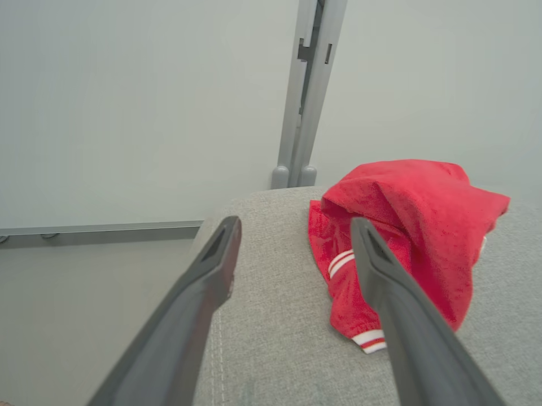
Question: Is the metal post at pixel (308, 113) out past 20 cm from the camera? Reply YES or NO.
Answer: YES

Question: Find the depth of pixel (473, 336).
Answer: It's about 20 cm away.

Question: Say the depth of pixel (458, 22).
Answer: The camera is 50 cm from pixel (458, 22).

